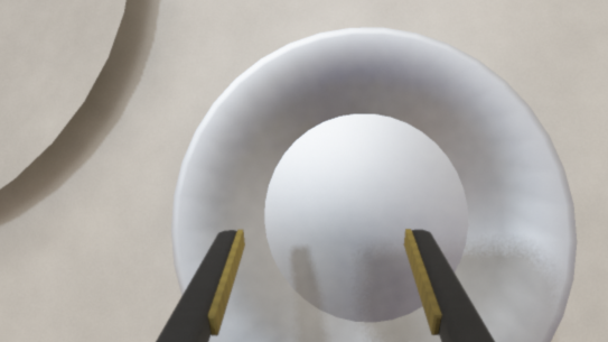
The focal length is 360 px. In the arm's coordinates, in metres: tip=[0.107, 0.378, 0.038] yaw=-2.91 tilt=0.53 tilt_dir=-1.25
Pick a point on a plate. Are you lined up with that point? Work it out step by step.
Plate: pixel (348, 200)
Spot straight below the gripper: (331, 215)
Gap right in the picture ≈ 0.009 m
Gap up in the picture ≈ 0.006 m
Picture right, in the arm's axes = (cos(yaw), sin(yaw)) = (cos(-2.91), sin(-2.91)) = (-0.973, -0.230)
Picture up, in the arm's axes = (-sin(yaw), cos(yaw)) = (0.230, -0.973)
Move = gap right × picture right + gap up × picture up = 0.009 × (-0.973, -0.230) + 0.006 × (0.230, -0.973) = (-0.007, -0.008) m
Target = tip + move = (0.107, 0.378) + (-0.007, -0.008) = (0.100, 0.370) m
Length of the move = √((-0.007)² + (-0.008)²) = 0.011 m
Lined up (within 0.02 m)? 0.011 < 0.02, so yes
